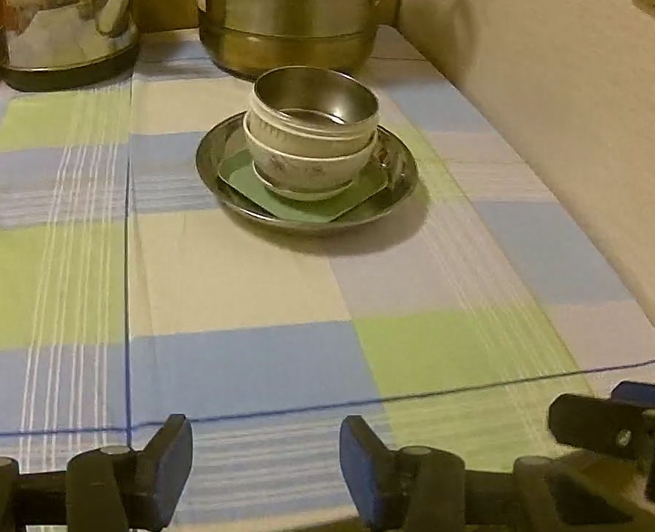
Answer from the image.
From the viewpoint of this photo, the surface at (474, 179) is 59.6 centimeters away.
The camera sees the surface at (413, 471) at a depth of 9.7 centimeters.
The surface at (145, 398) lies at roughly 35.1 centimeters from the camera.
The image puts the surface at (479, 207) at a depth of 55.8 centimeters.
Comparing the surface at (509, 80) with the surface at (609, 270), the object at greater depth is the surface at (509, 80).
Relative to the camera, the surface at (74, 403) sits at a depth of 33.9 centimeters.
From the surface at (479, 207) to the surface at (474, 179) it is 5.2 centimeters.
